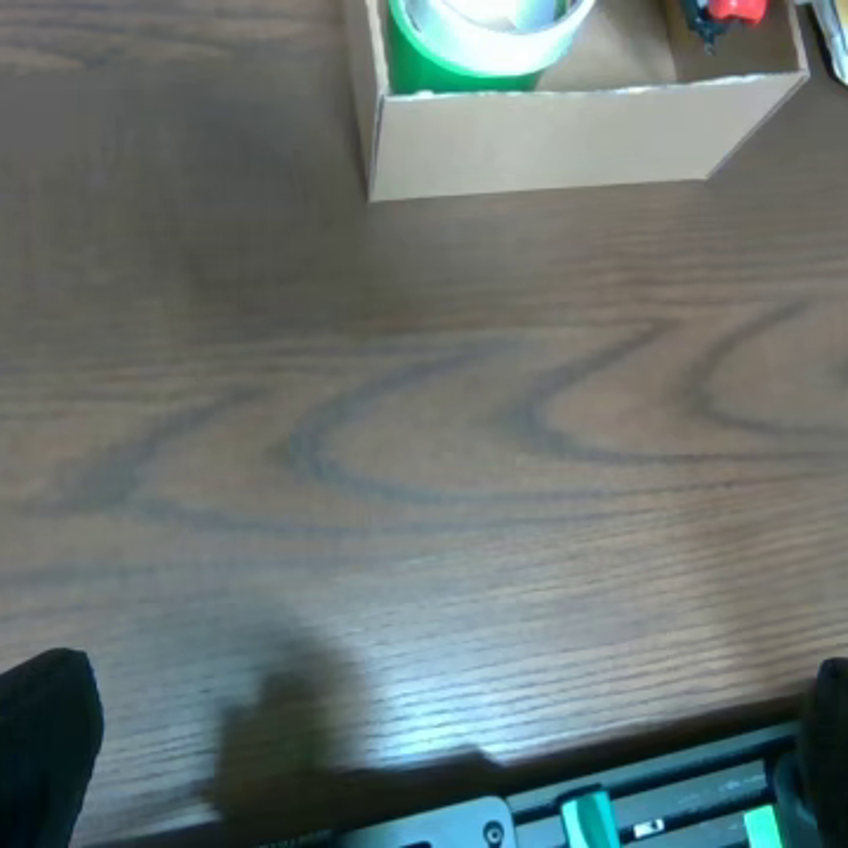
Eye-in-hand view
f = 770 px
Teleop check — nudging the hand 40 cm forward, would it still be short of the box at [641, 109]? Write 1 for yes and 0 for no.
0
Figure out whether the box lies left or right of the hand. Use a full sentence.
The lateral correction needed for the box is to the right.
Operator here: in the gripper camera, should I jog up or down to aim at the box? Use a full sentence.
The gripper, to aim squarely at the box, must move in the image up.
